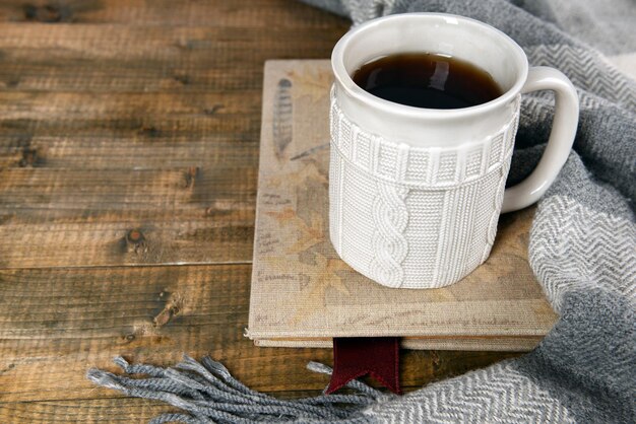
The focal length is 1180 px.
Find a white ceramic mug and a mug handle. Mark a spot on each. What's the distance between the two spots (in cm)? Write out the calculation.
White ceramic mug: at (433, 153), depth ≈ 50.3 cm
Mug handle: at (554, 141), depth ≈ 56.7 cm
Difference across the image ≈ 6.5 cm
Depth difference = 56.7 - 50.3 = 6.4 cm
Distance = sqrt(difference across the image^2 + depth difference^2) = sqrt(6.5^2 + 6.4^2) = 9.1 cm
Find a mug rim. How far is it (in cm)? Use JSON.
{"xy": [415, 110], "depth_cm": 49.1}
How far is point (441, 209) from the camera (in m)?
0.526
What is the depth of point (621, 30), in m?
0.723
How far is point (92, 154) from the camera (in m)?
0.678
